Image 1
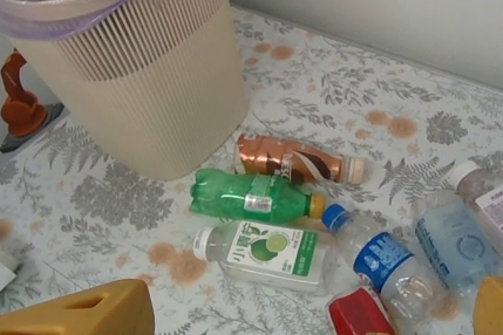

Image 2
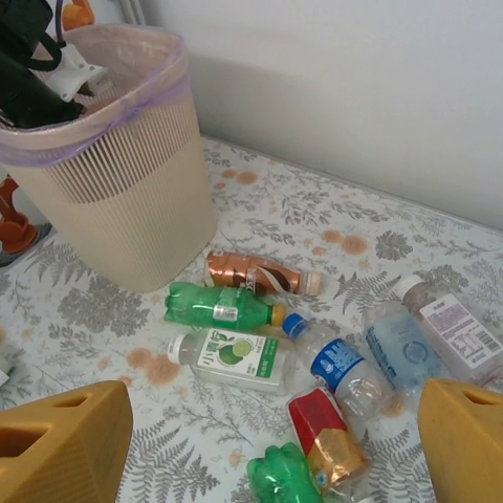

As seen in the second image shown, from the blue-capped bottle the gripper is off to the left.
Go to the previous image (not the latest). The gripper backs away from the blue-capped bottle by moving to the left.
